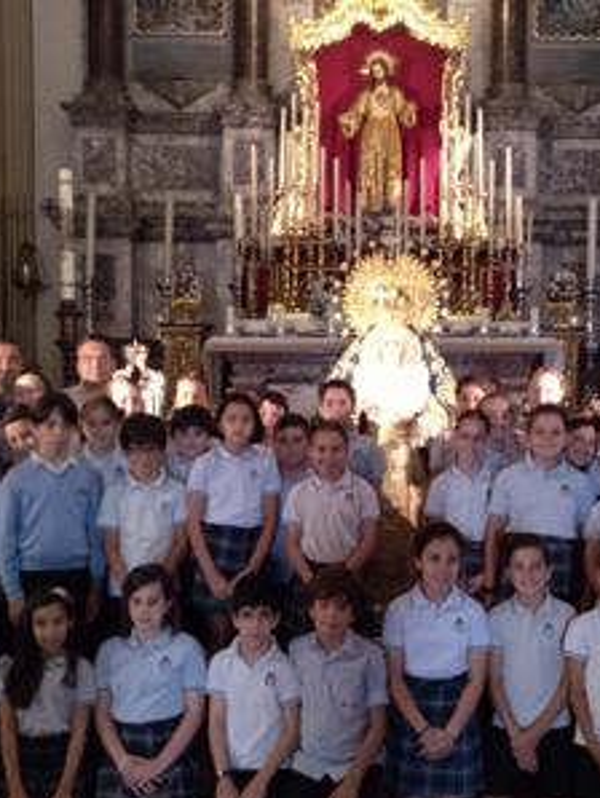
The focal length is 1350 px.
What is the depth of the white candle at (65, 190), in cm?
1000.0
